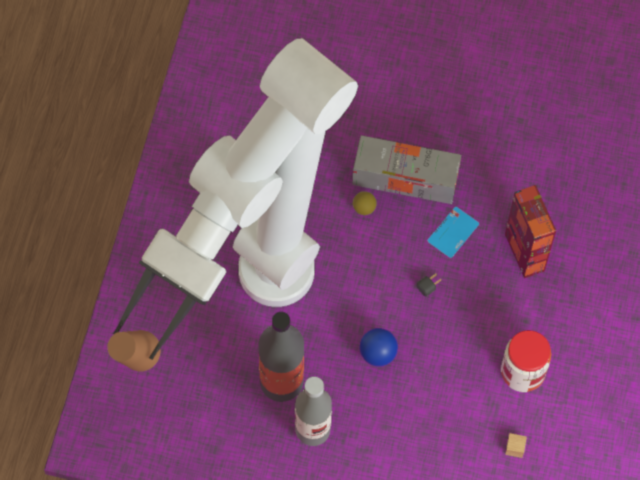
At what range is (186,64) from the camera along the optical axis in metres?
4.135

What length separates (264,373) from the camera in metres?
3.788

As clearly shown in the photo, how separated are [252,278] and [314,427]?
0.321 m

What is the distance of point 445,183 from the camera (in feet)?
13.031

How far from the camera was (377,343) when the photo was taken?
151.97 inches

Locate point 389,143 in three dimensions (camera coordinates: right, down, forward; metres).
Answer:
(0.124, -0.172, 4.000)

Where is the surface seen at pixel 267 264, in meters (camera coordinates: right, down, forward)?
(-0.089, 0.042, 3.829)

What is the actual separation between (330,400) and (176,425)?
299 mm

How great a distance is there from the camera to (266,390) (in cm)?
386.2

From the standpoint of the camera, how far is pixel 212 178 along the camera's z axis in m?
3.543

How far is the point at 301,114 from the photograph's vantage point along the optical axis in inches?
133.67

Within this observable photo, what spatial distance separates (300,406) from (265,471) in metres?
0.177

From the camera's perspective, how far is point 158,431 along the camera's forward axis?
3863mm

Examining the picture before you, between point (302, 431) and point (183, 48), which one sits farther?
point (183, 48)

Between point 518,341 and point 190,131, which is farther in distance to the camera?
point 190,131

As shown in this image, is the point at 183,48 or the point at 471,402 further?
the point at 183,48

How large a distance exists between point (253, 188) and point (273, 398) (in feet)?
1.644

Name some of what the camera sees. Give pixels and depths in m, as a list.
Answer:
- bottle (313, 413): 3.715 m
